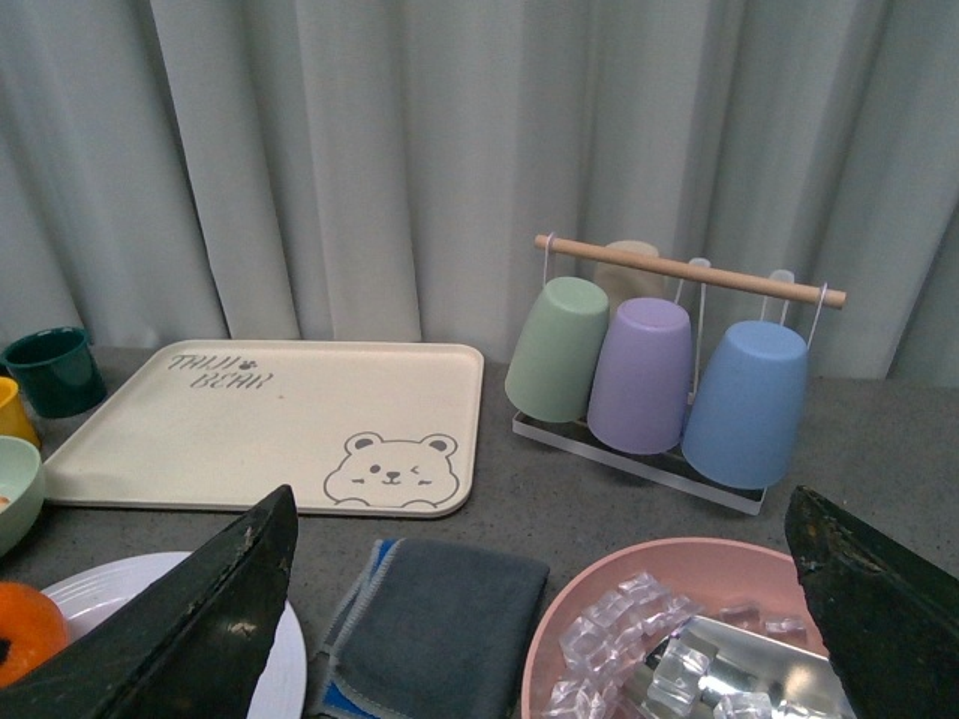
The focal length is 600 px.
Measured against the claw, the cup rack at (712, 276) lies right.
Measured along the approach axis, the fingertips are short of the cup rack by 37.3 cm.
